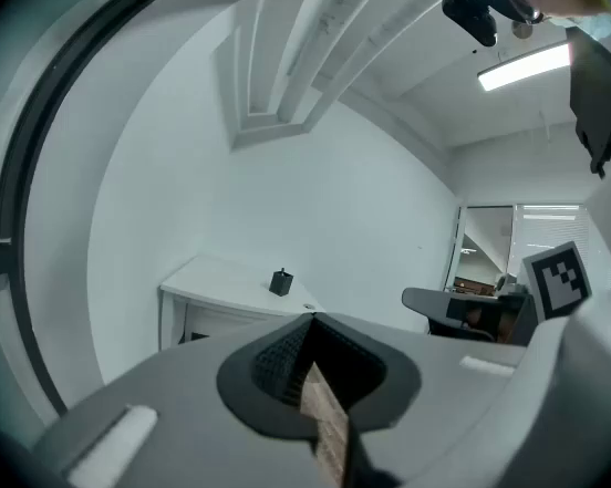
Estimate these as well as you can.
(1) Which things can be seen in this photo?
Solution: White desk, small dark container, chair, ceiling light, pipes, black-and-white marker
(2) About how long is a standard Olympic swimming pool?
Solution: 50 metres
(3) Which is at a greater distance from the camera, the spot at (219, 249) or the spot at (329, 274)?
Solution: The spot at (329, 274)
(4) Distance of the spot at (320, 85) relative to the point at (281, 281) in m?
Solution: 1.87 m
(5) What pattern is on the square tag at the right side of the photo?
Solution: Black and white blocks
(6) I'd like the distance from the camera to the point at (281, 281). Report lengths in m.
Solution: 0.95 m
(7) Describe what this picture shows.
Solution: A wide-angle view of a white-walled room with a small dark container on a white desk, a chair near a window, and part of a gripper in the foreground.
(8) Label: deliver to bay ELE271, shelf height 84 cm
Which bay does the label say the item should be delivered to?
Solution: ELE271
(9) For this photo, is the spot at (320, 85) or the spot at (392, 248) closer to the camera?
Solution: The spot at (320, 85)
